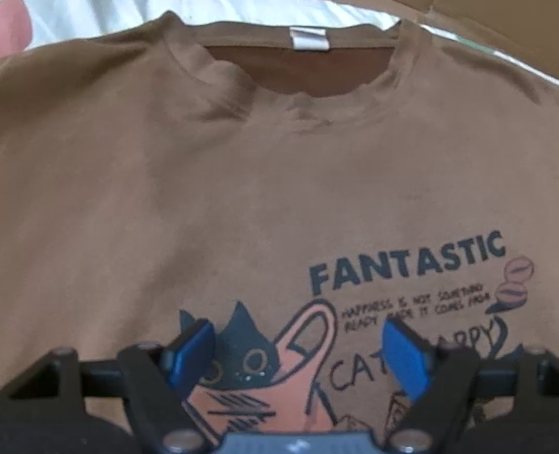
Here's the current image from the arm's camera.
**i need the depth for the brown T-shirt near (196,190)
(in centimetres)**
19.4 cm

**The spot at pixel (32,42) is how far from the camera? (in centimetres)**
20.6 cm

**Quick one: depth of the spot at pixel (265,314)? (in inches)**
6.8 in

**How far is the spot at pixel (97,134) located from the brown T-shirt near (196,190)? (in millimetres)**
72 mm

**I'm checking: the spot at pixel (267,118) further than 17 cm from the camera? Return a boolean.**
true

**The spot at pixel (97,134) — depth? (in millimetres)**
203 mm

